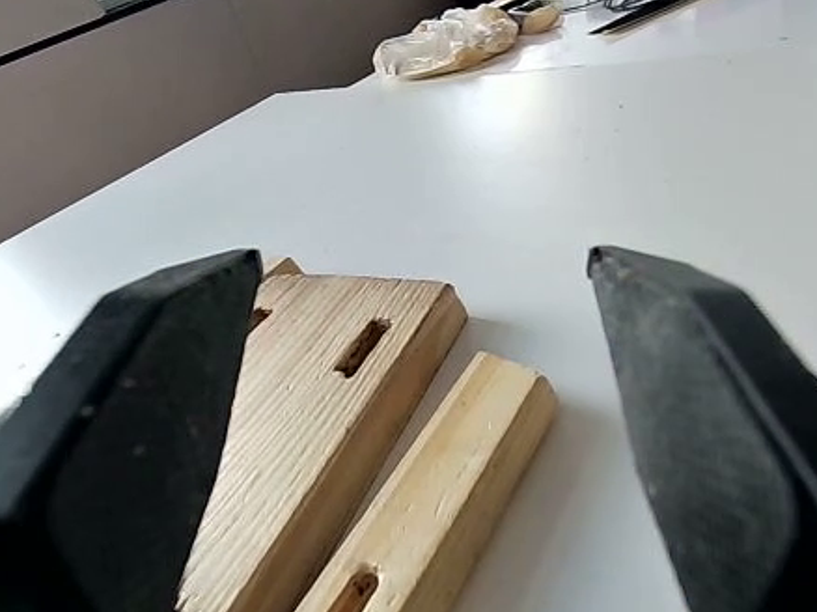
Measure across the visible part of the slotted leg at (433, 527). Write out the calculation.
True size ~ 3.8 cm
Opposite edges: (380, 490), (478, 559)
Size in the image = sqrt((478 - 380)**2 + (559 - 490)**2) = 120 px
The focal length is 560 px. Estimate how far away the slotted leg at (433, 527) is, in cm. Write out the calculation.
Distance = focal length * true size / size in the image = 560 * 3.8 / 120 = 17.7 cm
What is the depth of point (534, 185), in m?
0.391
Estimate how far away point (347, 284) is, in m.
0.312
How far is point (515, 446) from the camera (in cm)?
20.2
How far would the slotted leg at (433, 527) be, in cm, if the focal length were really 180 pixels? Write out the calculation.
Distance = focal length * true size / size in the image = 180 * 3.8 / 120 = 5.7 cm
